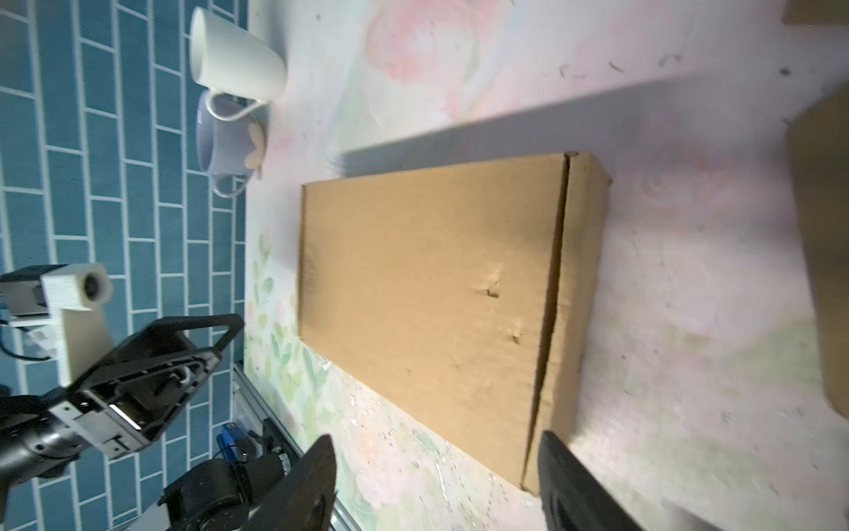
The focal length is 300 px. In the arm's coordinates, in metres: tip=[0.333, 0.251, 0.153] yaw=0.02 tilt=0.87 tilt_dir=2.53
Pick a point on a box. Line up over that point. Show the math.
Box: pixel (449, 260)
Going straight down, the gripper lands at: (533, 386)
Gap right in the picture ≈ -0.053 m
Gap up in the picture ≈ 0.060 m
Picture right, in the arm's axes = (cos(yaw), sin(yaw)) = (cos(0.02), sin(0.02)) = (1.000, 0.020)
Picture up, in the arm's axes = (-sin(yaw), cos(yaw)) = (-0.020, 1.000)
Move = gap right × picture right + gap up × picture up = -0.053 × (1.000, 0.020) + 0.060 × (-0.020, 1.000) = (-0.054, 0.059) m
New position = tip + move = (0.333, 0.251) + (-0.054, 0.059) = (0.279, 0.310) m
Length of the move = √((-0.054)² + 0.059²) = 0.080 m
Lined up already (within 0.02 m)? 0.080 ≥ 0.02, so no
